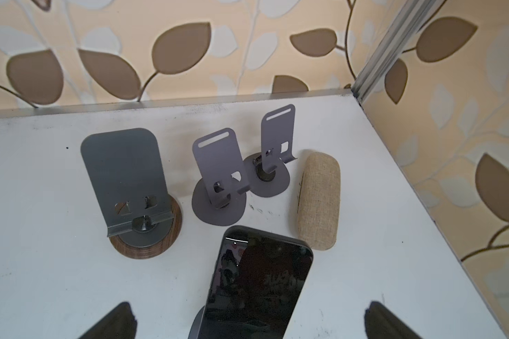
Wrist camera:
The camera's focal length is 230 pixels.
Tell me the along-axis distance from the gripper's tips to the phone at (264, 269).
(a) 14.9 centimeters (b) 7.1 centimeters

b

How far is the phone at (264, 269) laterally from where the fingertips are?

Right: 1.2 centimeters.

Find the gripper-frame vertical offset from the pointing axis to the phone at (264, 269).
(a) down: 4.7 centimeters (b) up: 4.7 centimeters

a

